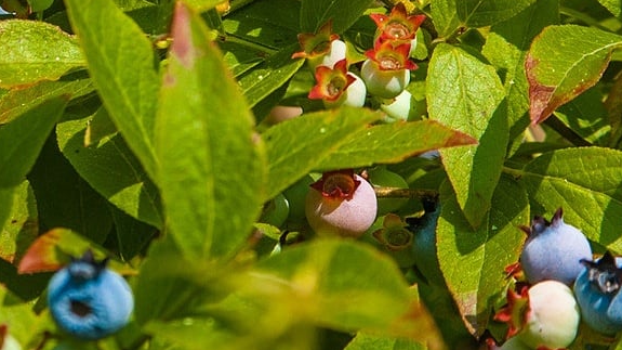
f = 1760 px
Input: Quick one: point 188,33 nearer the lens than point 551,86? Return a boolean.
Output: True
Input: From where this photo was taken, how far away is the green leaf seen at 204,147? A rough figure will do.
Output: 6 inches
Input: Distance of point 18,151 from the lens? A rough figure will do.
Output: 6 inches
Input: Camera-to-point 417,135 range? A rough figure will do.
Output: 6 inches
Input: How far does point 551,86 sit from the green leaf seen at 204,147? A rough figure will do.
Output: 2 inches
